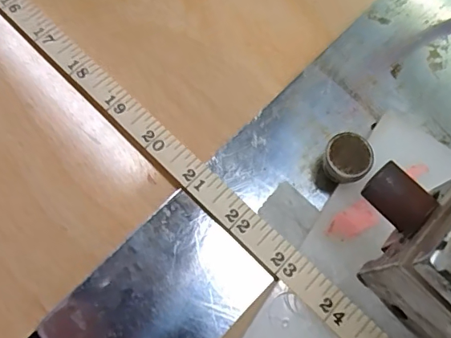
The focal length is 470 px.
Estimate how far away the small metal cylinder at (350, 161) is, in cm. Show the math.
Edge pixels: (320, 158), (374, 158)
Real size ≈ 2.2 cm
Size in the image = 374 − 320 = 54 px
Depth = focal length × real size ÷ size in the image = 470 × 2.2 ÷ 54 = 19.1 cm
